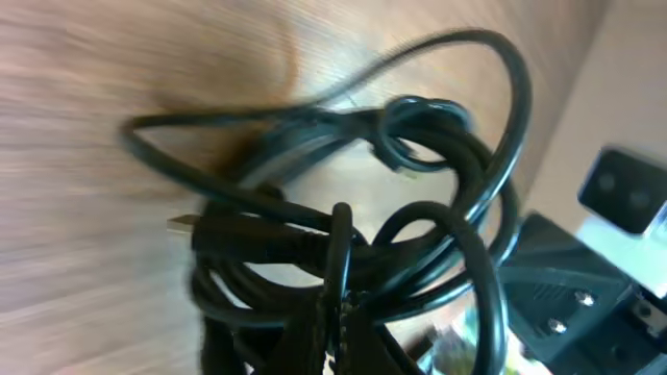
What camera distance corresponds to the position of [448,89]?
33.0cm

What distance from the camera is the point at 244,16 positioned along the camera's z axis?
15.6cm

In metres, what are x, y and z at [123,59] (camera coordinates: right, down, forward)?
(-0.080, -0.049, 0.128)

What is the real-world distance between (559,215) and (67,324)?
0.936 metres

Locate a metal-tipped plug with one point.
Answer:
(184, 221)

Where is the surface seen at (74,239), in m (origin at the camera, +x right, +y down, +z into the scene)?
(-0.106, 0.021, 0.137)

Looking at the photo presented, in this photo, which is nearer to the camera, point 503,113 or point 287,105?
point 287,105

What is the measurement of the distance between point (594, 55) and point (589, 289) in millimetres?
827

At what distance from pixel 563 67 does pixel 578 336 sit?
0.637 meters

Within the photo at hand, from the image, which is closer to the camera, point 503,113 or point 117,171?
point 117,171

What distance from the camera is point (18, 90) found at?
110mm

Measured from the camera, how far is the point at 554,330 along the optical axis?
0.593 feet

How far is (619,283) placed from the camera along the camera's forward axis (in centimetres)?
16.7

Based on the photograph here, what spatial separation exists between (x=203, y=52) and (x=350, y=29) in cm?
9.7

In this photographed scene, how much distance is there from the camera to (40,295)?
0.444 feet

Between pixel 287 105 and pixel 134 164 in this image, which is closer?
pixel 134 164

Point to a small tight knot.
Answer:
[417, 129]

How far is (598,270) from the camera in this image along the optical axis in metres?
0.172

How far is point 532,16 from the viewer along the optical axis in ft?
1.392
